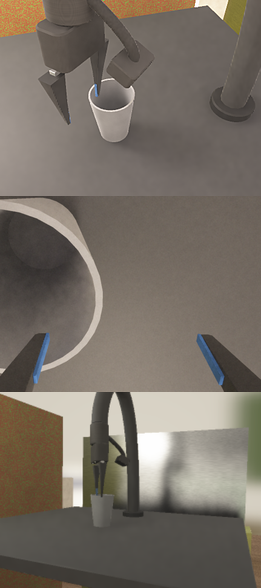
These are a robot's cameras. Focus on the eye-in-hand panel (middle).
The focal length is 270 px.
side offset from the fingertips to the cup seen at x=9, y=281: Left: 7.1 cm.
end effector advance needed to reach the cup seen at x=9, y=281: 6.2 cm.
